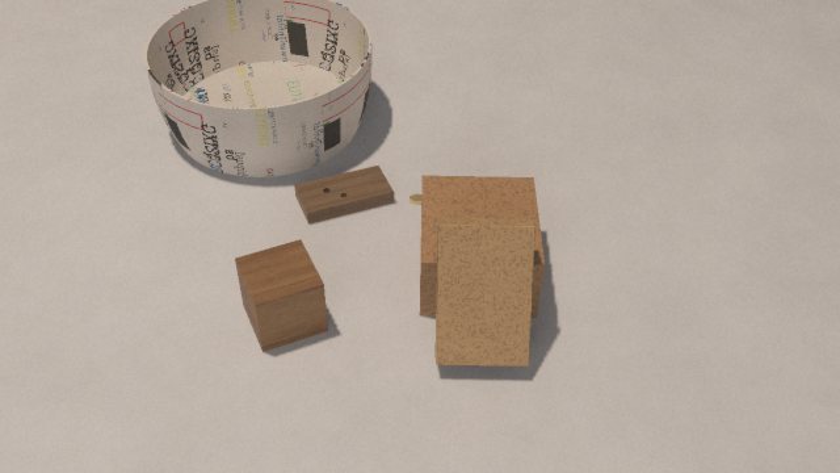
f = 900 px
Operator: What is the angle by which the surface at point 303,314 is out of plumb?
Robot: 0°
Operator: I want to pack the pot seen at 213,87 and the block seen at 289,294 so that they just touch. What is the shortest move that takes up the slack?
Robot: 10.4cm
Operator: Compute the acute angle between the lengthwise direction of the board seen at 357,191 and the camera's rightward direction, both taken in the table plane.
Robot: 22°
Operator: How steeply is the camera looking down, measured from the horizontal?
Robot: 43°
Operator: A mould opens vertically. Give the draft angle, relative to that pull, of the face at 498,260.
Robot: 31°
